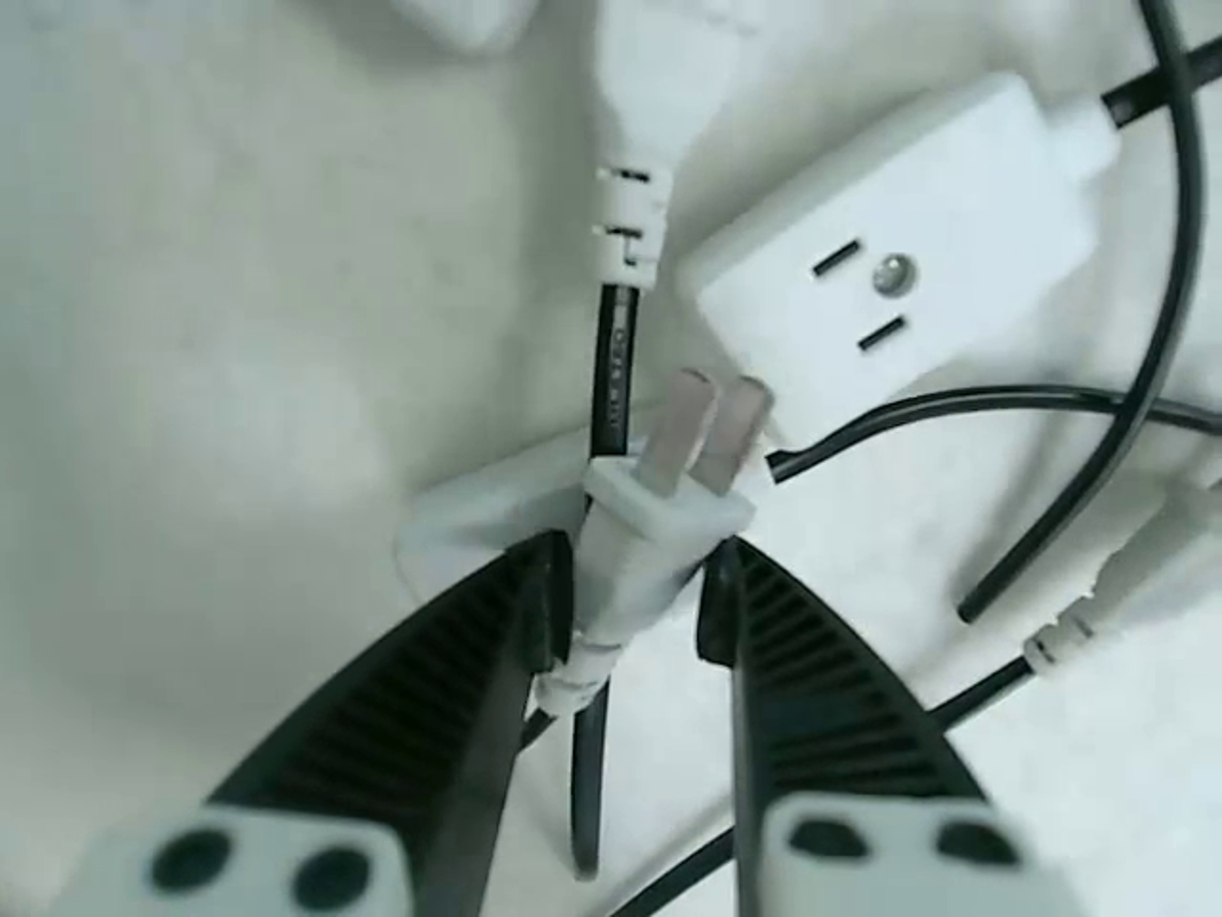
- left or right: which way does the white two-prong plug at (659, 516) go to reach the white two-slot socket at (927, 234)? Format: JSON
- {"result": "right"}
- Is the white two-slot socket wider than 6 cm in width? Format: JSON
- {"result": false}
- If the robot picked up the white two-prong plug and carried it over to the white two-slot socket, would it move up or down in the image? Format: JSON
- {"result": "up"}
